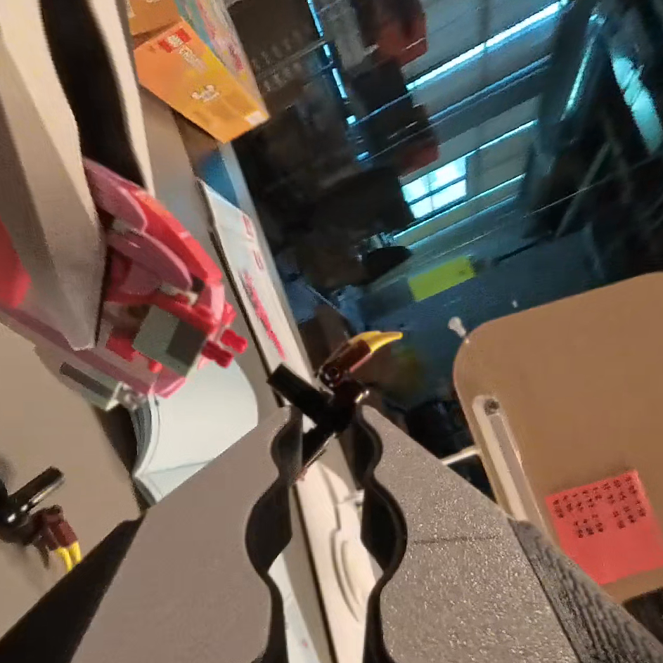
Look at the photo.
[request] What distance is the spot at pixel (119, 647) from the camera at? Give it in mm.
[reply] 66
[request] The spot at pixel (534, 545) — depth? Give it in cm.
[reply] 8.5
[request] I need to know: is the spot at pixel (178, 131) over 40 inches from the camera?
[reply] No.
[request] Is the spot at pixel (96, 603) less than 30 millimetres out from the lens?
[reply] No.
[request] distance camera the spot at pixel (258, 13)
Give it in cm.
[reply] 374.9
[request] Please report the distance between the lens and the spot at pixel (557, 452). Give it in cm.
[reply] 44.5
